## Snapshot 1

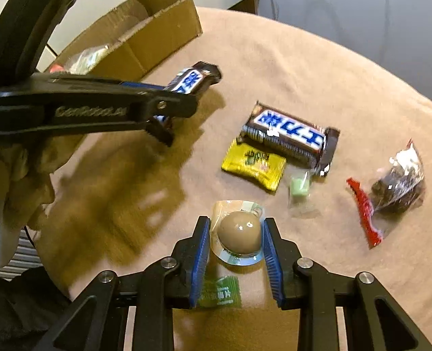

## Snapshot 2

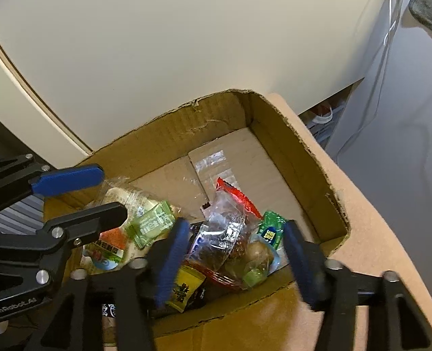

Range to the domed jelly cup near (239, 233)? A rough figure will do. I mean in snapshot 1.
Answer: Roughly 119 mm from the viewpoint.
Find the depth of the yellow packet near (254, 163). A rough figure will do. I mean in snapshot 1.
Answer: About 156 mm from the camera.
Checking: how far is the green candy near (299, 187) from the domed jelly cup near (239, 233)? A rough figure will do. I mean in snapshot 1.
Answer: Around 60 mm, point to point.
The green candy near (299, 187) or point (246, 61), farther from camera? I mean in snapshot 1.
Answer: point (246, 61)
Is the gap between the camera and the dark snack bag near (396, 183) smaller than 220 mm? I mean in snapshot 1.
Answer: yes
